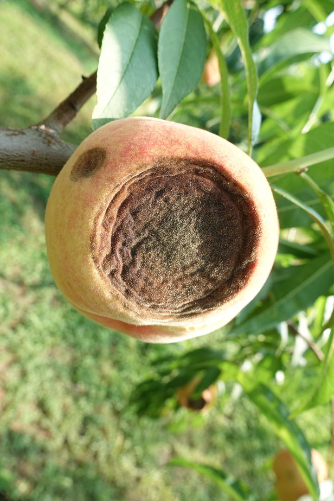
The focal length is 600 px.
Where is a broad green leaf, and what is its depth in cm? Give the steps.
Position in the image: (125, 64)
Endpoints: (114, 118), (135, 7)
Apparent size = √((135 - 114)² + (118 - 7)²) = 113 px
True size ≈ 3.8 cm
Depth = focal length × true size / apparent size = 600 × 3.8 / 113 = 20.2 cm
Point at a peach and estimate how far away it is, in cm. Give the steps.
Position in the image: (159, 229)
Endpoints: (48, 203), (274, 257)
Apparent size = √((274 - 48)² + (257 - 203)²) = 232 px
True size ≈ 6.6 cm
Depth = focal length × true size / apparent size = 600 × 6.6 / 232 = 17.1 cm
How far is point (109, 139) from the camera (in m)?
0.174
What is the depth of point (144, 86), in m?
0.207
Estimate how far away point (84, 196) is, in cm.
16.7
